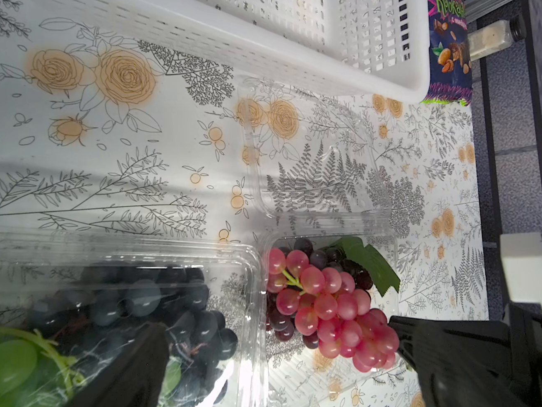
the white basket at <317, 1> distance (gripper tips) ... 0.351 m
the leaf at <55, 23> distance (gripper tips) ... 0.238 m
